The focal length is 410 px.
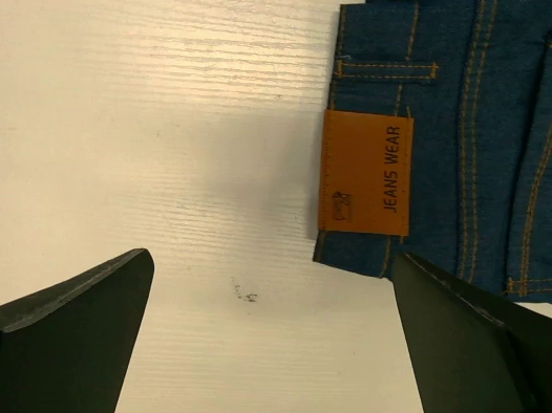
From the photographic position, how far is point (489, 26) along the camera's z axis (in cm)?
21.9

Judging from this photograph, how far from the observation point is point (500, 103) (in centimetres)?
23.3

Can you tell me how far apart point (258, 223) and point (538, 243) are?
0.178 metres

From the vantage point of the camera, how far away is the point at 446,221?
24.3 centimetres

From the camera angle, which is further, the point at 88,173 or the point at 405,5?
the point at 88,173

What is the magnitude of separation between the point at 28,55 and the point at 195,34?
0.095 metres

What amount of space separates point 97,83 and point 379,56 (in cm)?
16.1

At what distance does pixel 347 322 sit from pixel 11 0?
0.909 feet

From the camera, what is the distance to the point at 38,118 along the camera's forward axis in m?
0.242

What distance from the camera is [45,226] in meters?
0.258

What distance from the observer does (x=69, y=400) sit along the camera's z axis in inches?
3.75

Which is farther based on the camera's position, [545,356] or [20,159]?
[20,159]

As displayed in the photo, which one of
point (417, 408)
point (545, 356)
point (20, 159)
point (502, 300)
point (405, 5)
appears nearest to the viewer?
point (545, 356)

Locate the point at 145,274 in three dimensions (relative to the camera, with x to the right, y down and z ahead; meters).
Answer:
(-0.046, 0.024, 0.145)

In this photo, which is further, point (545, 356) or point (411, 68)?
point (411, 68)

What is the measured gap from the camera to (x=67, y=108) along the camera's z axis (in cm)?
24.1

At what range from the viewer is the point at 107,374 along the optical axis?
0.114 m

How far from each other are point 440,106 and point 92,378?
0.216m

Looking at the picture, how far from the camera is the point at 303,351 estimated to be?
11.12 inches

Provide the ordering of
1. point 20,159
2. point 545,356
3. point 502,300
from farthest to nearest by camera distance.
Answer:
point 20,159
point 502,300
point 545,356

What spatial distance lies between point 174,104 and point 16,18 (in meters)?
0.096

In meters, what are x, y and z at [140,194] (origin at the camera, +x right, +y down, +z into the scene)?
(-0.083, -0.007, 0.254)

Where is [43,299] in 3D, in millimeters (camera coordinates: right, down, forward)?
(-54, 22, 96)
